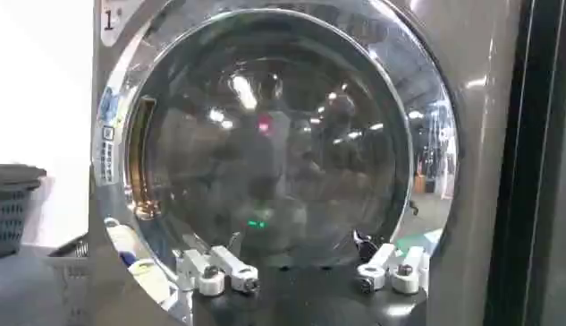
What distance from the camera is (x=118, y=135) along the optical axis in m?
0.476

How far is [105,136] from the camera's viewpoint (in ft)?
1.544

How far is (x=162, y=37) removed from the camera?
0.471 m

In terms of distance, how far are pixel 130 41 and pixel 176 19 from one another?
3.85 inches

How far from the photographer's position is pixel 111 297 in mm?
514

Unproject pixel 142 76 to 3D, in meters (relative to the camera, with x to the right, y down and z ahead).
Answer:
(-0.223, -0.137, 0.473)

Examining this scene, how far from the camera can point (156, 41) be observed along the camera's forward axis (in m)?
0.471

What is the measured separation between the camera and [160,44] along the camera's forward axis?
0.471m

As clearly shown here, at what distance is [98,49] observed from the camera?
1.702ft

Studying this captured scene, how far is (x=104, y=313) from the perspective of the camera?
0.515 meters

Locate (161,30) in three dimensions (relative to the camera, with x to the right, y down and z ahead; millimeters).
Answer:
(-192, -209, 470)

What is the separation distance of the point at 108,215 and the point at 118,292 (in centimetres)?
14.6
